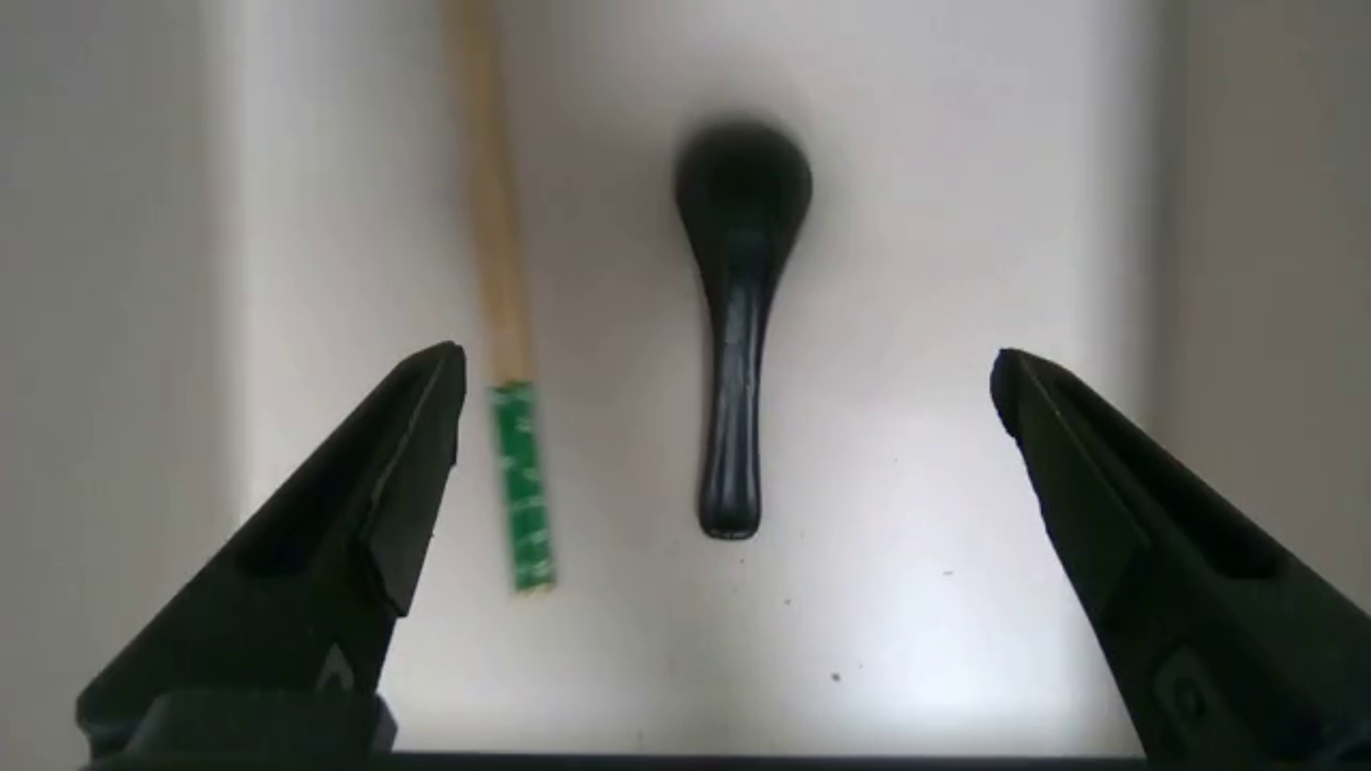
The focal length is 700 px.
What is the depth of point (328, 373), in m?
0.255
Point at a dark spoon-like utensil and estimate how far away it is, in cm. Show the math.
Location: (744, 185)
Edge pixels: (743, 123), (743, 538)
Size in pixels = 538 − 123 = 415 px
Actual size ≈ 15.0 cm
Depth = focal length × actual size ÷ size in pixels = 700 × 15.0 ÷ 415 = 25.3 cm
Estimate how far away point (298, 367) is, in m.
0.254
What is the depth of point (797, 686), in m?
0.266
